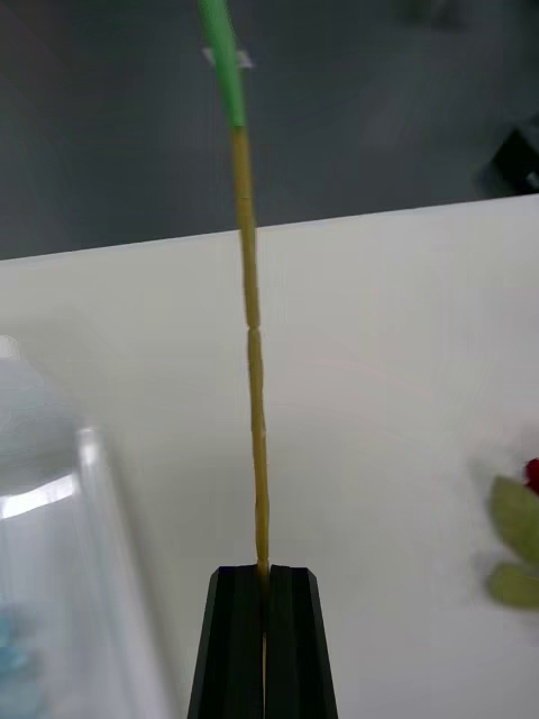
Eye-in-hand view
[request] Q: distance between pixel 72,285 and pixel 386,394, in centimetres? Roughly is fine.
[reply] ~30 cm
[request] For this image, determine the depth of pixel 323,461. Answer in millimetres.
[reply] ~360 mm
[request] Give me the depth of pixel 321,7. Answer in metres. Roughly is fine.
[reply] ~2.76 m
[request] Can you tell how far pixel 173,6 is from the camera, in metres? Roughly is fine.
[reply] ~2.38 m
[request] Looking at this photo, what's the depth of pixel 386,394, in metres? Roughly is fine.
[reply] ~0.41 m
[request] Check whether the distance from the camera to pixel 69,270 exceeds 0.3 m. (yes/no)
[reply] Yes
